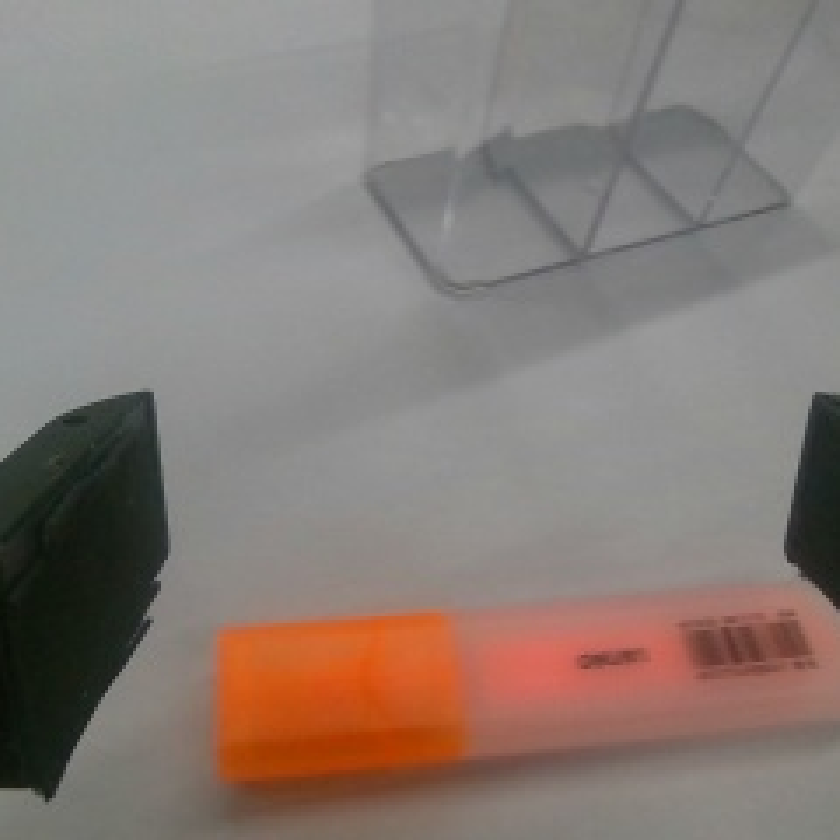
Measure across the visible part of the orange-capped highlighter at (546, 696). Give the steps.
Real size ≈ 2.3 cm
Opposite edges: (539, 606), (550, 746)
Size in pixels = √((550 - 539)² + (746 - 606)²) = 140 px
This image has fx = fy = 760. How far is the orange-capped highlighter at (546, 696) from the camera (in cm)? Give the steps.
Depth = focal length × real size / size in pixels = 760 × 2.3 / 140 = 12.5 cm
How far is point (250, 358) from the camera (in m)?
0.183
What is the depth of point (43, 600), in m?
0.069
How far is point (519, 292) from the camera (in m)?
0.205
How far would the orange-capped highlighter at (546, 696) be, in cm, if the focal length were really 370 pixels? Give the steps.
Depth = focal length × real size / size in pixels = 370 × 2.3 / 140 = 6.1 cm
